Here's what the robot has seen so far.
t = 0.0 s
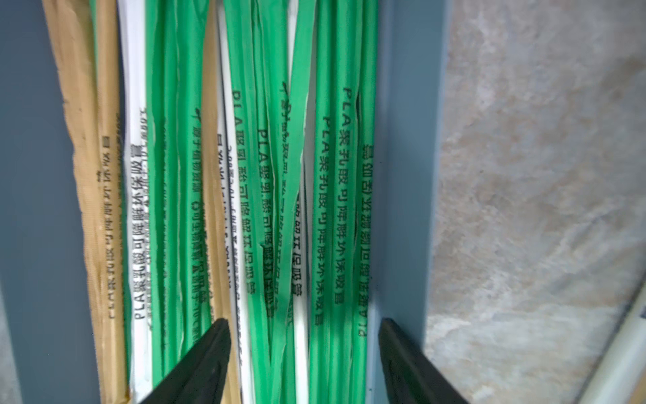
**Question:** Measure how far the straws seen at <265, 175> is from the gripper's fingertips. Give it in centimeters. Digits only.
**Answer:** 6.7

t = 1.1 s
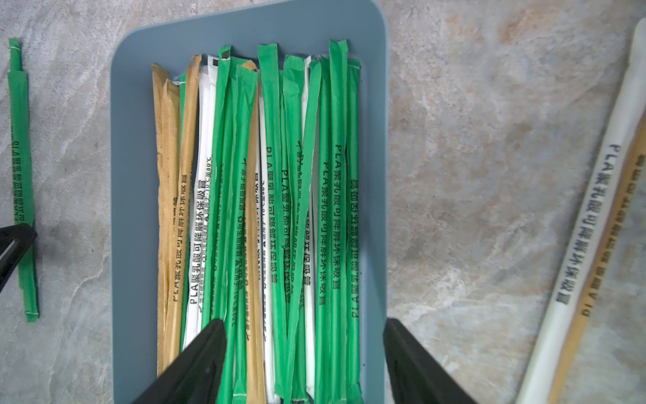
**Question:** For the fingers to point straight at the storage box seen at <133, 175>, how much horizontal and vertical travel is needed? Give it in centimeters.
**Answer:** 14.0 left and 2.7 up

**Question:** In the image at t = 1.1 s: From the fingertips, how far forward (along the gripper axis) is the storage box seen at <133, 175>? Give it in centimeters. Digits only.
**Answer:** 10.0

